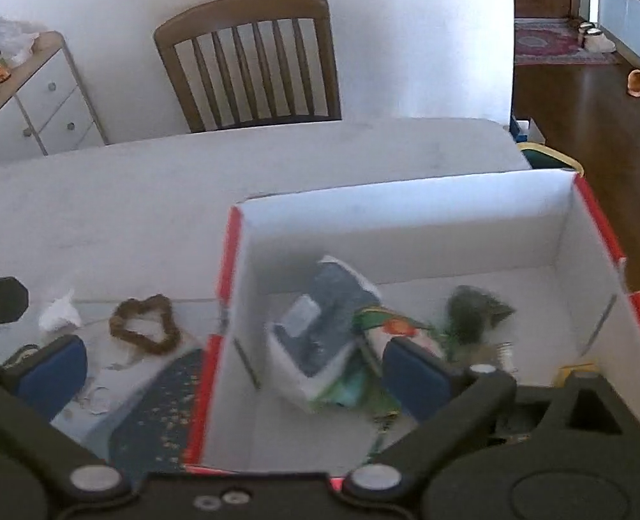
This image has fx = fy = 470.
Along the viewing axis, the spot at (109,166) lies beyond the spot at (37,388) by 54.8 cm.
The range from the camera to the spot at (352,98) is 133.5 cm.
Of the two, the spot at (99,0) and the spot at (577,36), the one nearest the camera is the spot at (99,0).
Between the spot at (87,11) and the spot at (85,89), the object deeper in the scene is the spot at (85,89).
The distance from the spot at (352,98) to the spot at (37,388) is 135.2 cm.
